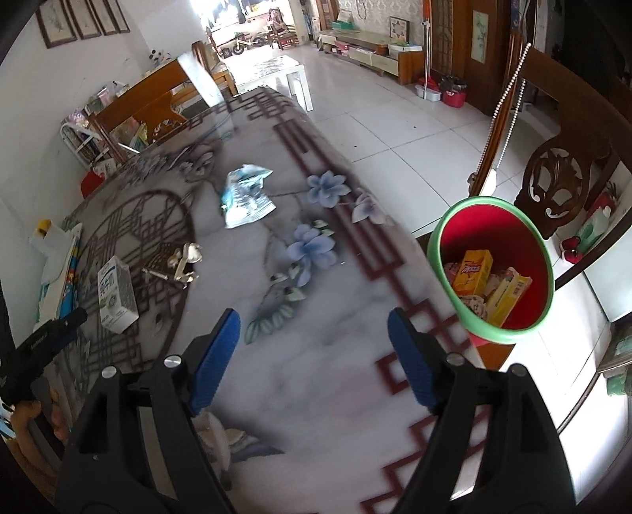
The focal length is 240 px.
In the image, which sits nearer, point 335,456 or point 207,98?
point 335,456

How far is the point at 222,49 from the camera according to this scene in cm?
357.0

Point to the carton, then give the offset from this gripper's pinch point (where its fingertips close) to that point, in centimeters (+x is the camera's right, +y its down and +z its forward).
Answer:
(117,295), offset (-26.7, 2.7, 11.5)

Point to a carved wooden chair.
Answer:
[560,185]

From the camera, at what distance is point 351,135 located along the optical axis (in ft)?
5.088

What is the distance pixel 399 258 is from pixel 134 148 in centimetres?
121.9

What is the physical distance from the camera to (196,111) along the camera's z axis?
61.31 inches

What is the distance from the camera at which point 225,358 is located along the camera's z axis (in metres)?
0.096

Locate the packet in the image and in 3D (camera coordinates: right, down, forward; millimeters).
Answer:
(247, 195), at (-84, -66, 293)

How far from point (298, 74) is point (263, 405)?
6.679 feet

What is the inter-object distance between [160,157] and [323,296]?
532 mm

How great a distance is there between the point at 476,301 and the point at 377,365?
0.211 metres

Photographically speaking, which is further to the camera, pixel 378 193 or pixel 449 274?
pixel 378 193

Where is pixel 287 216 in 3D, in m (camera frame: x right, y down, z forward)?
(-0.033, -0.039, 0.298)

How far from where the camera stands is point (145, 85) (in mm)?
452

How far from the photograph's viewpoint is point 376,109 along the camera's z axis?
169.1cm

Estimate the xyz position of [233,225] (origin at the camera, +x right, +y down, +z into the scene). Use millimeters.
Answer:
(-105, -30, 302)

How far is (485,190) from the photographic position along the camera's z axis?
1.713 feet

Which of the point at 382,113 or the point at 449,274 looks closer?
the point at 449,274

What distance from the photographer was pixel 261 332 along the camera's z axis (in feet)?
0.756

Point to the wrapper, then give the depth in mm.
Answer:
(173, 259), 271 mm
